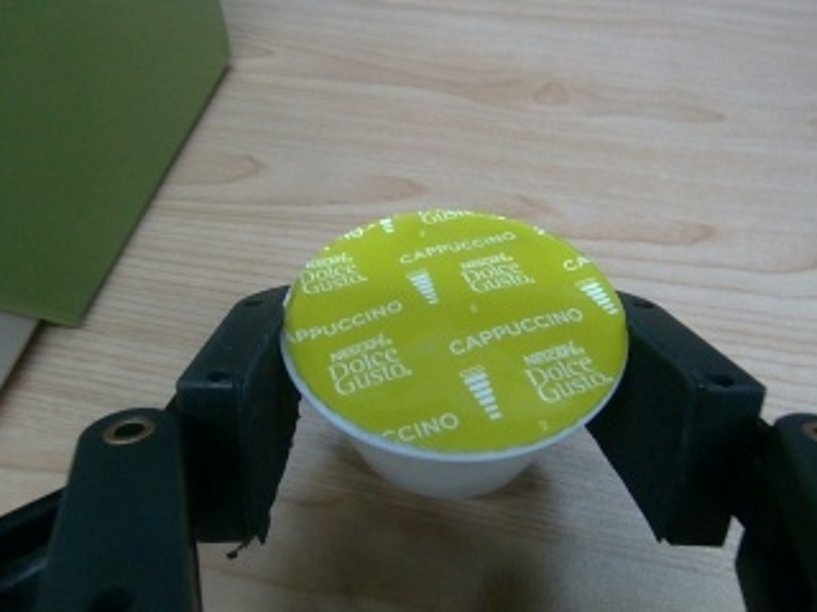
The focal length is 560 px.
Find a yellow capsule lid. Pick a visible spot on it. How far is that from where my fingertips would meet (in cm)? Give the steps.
Where the fingertips would meet: pixel (428, 337), depth ≈ 11.2 cm
Yellow capsule lid: pixel (455, 340), depth ≈ 7.5 cm
Forward = object depth - fingertip depth = 7.5 - 11.2 = -3.7 cm
Right of the fingertips ≈ 0.1 cm
Down from the fingertips ≈ -0.2 cm
Total distance = √(forward² + right² + down²) = √((-3.7)² + 0.1² + (-0.2)²) = 3.7 cm
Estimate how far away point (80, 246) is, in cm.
13.3
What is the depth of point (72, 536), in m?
0.049
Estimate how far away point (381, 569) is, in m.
0.105
